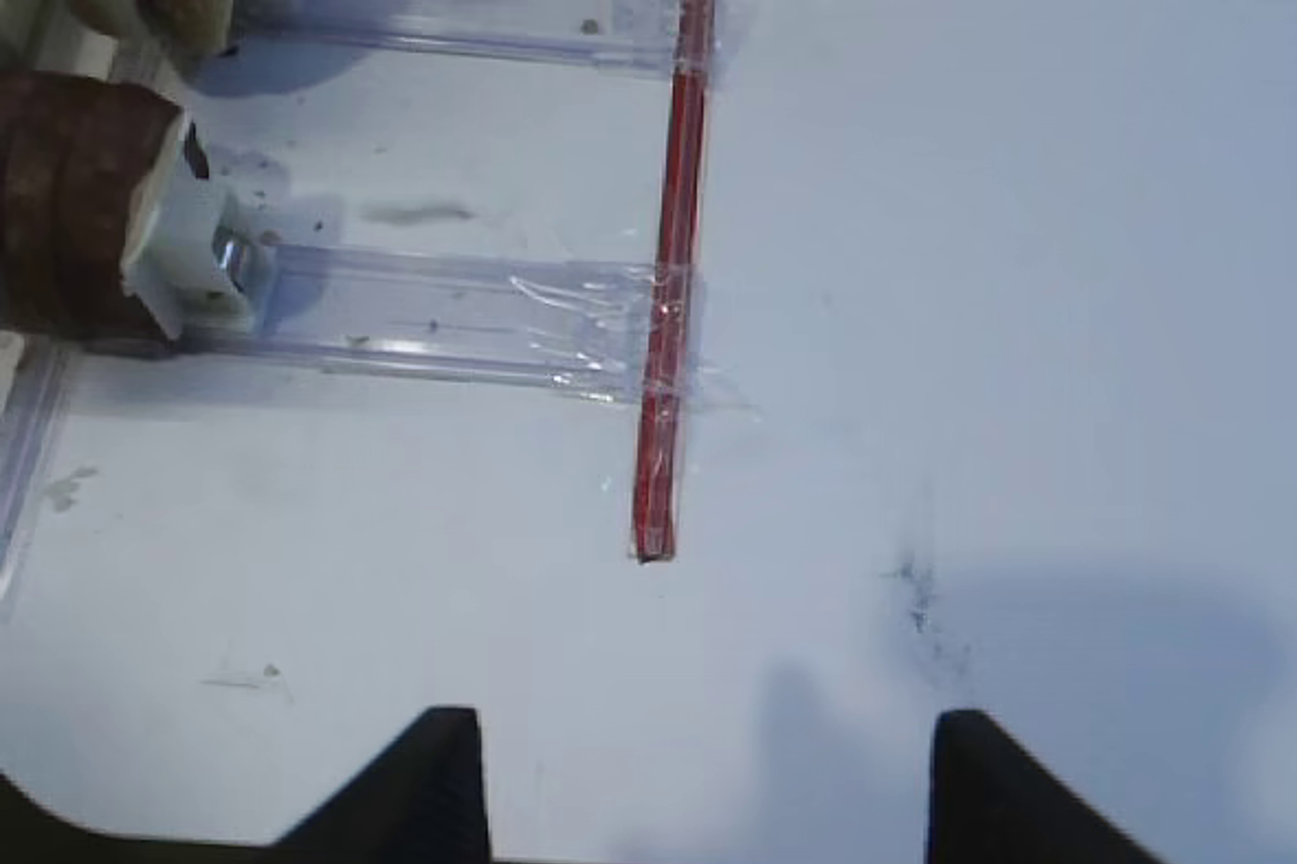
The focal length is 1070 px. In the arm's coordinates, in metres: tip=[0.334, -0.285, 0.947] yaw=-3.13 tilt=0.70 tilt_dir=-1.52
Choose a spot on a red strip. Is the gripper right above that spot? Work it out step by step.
Red strip: pixel (671, 284)
Going straight down, the gripper lands at: (723, 823)
Gap right in the picture: about -0.014 m
Gap up in the picture: about 0.148 m
Picture right, in the arm's axes = (cos(yaw), sin(yaw)) = (cos(-3.13), sin(-3.13)) = (-1.000, -0.012)
Picture up, in the arm's axes = (-sin(yaw), cos(yaw)) = (0.012, -1.000)
Move = gap right * picture right + gap up * picture up = -0.014 * (-1.000, -0.012) + 0.148 * (0.012, -1.000) = (0.016, -0.148) m
Target = tip + move = (0.334, -0.285) + (0.016, -0.148) = (0.350, -0.433) m
Length of the move = sqrt(0.016^2 + (-0.148)^2) = 0.149 m
Lined up (within 0.02 m)? 0.149 >= 0.02, so no
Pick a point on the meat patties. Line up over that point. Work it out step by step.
Meat patties: pixel (78, 209)
Going straight down, the gripper lands at: (723, 823)
Gap right in the picture: about -0.147 m
Gap up in the picture: about 0.134 m
Picture right, in the arm's axes = (cos(yaw), sin(yaw)) = (cos(-3.13), sin(-3.13)) = (-1.000, -0.012)
Picture up, in the arm's axes = (-sin(yaw), cos(yaw)) = (0.012, -1.000)
Move = gap right * picture right + gap up * picture up = -0.147 * (-1.000, -0.012) + 0.134 * (0.012, -1.000) = (0.149, -0.132) m
Target = tip + move = (0.334, -0.285) + (0.149, -0.132) = (0.483, -0.417) m
Length of the move = sqrt(0.149^2 + (-0.132)^2) = 0.199 m
Lined up to begin with (within 0.02 m)? 0.199 >= 0.02, so no
